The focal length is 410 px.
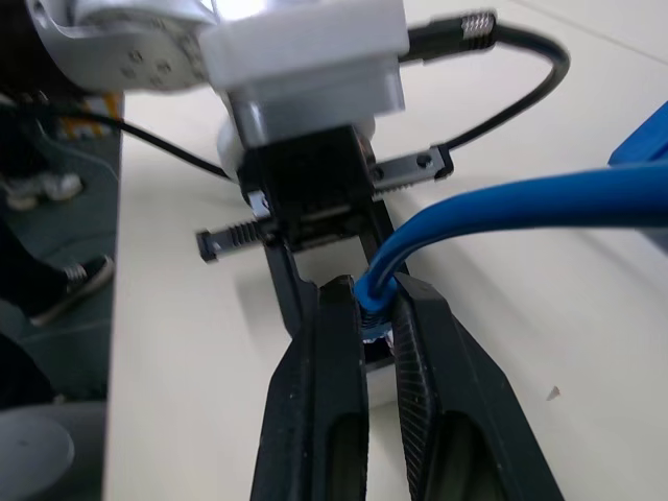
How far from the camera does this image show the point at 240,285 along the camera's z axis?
0.667ft

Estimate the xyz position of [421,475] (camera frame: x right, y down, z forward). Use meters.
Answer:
(0.015, 0.036, 0.065)

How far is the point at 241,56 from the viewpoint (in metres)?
0.08

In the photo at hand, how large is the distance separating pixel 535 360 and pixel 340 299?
11.9 centimetres

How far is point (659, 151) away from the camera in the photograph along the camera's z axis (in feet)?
0.56

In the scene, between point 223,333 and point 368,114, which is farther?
point 223,333

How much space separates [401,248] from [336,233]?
8.4 centimetres

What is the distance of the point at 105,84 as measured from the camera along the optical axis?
0.570 feet

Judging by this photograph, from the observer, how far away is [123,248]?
231 millimetres

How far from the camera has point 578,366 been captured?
0.519 feet

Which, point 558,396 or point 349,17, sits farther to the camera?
point 558,396

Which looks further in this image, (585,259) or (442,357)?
(585,259)

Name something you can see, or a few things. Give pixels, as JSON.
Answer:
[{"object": "blue cable", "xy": [501, 207]}]

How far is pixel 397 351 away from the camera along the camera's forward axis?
0.08m

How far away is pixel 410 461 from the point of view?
0.231ft

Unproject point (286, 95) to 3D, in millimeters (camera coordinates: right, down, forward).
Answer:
(-9, -34, 90)

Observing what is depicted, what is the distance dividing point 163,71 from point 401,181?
10.8cm

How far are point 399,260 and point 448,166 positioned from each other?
95 millimetres
